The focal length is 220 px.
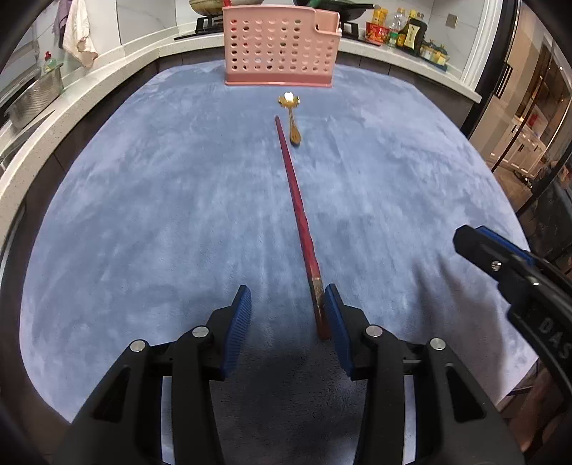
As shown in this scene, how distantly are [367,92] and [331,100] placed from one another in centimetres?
10.9

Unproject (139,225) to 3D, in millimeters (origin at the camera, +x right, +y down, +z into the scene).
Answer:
(-123, -6, 155)

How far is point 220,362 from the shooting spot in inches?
2.56

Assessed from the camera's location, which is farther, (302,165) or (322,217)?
(302,165)

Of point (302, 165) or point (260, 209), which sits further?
point (302, 165)

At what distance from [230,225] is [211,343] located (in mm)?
102

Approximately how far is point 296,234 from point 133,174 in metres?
0.182

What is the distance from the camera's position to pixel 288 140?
22.0 cm

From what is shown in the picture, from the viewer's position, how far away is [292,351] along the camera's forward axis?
0.393 feet

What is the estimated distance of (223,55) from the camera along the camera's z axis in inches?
20.15

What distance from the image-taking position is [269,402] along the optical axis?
102 mm

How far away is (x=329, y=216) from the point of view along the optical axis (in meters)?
0.173

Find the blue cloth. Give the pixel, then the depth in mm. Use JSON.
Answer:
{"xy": [143, 215], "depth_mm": 161}

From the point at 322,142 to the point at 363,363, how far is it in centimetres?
21.7

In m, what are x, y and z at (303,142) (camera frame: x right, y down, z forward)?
(0.018, -0.095, 0.221)

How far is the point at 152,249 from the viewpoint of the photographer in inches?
5.75

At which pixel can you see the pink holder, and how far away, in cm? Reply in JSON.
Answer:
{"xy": [280, 46], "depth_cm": 24.9}

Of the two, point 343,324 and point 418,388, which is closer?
point 418,388

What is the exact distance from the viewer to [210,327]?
8.2cm
